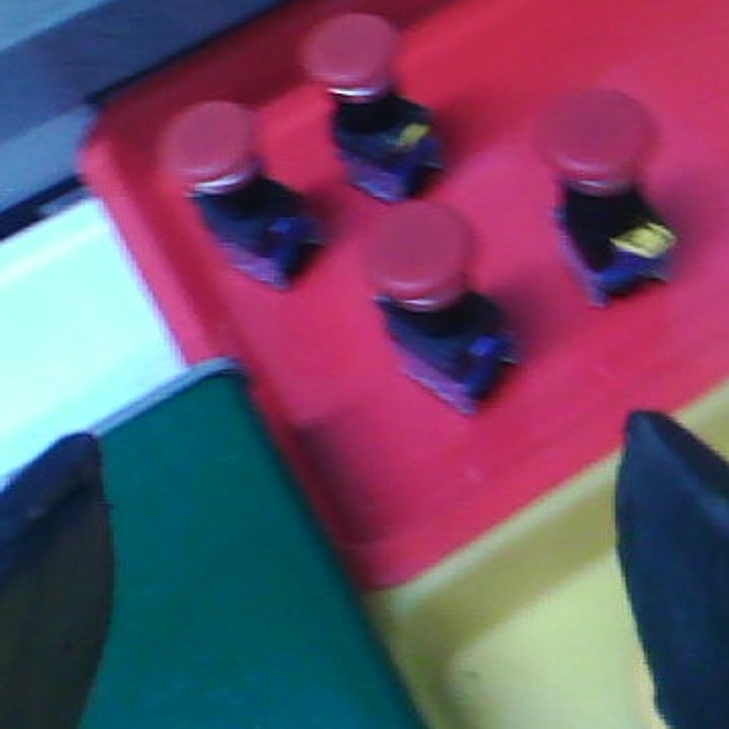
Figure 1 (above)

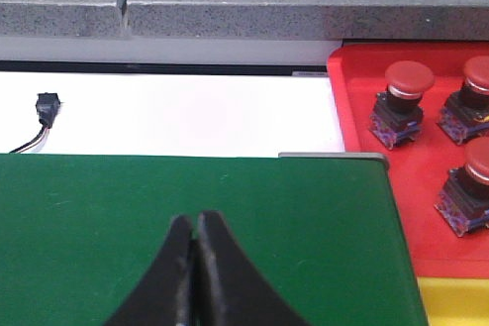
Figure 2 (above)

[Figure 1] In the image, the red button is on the left.
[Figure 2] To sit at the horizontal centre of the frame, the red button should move left.
